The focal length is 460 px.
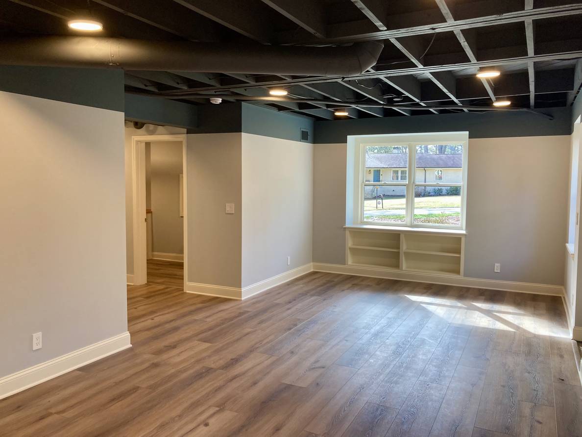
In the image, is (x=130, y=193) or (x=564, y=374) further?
(x=130, y=193)

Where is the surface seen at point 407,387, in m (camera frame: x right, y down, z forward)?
(0.89, 1.28, 3.52)

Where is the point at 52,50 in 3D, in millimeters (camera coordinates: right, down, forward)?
(-1536, -1080, 2980)

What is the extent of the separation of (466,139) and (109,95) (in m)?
5.22

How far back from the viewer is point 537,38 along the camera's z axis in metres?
3.54

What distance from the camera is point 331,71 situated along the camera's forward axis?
3.19m

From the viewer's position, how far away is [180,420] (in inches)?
119

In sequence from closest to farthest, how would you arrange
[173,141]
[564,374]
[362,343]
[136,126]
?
[564,374], [362,343], [136,126], [173,141]

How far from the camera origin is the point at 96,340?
394 cm

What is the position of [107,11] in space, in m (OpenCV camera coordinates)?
(-1.22, -1.37, 3.07)

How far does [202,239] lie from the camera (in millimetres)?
6172

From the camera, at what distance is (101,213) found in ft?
12.8

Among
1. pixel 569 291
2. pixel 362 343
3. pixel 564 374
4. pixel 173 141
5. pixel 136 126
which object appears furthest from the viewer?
pixel 173 141

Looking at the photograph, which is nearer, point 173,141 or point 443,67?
point 443,67

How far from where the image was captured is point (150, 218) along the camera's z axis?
899cm

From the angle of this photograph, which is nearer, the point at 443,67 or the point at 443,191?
the point at 443,67

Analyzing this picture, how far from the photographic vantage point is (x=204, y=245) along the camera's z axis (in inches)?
243

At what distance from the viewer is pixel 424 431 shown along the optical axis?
2.89m

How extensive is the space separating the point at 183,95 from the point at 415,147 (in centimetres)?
398

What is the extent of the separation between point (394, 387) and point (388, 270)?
3.94 m

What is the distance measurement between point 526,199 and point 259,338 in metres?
4.24

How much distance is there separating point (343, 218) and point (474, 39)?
14.1ft

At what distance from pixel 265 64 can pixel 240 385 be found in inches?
92.6
